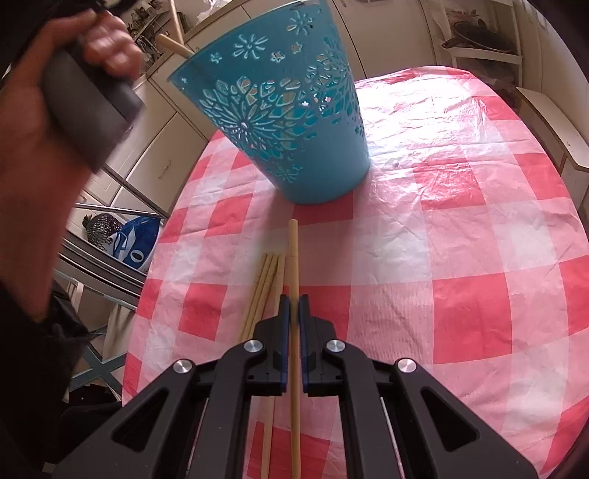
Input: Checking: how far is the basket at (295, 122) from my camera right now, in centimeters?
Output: 12.6 centimeters
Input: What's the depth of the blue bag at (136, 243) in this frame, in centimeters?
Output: 62.7 centimeters
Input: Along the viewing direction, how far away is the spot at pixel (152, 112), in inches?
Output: 38.3 inches
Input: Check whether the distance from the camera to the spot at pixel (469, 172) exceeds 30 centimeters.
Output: nope
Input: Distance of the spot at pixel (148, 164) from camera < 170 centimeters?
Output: yep
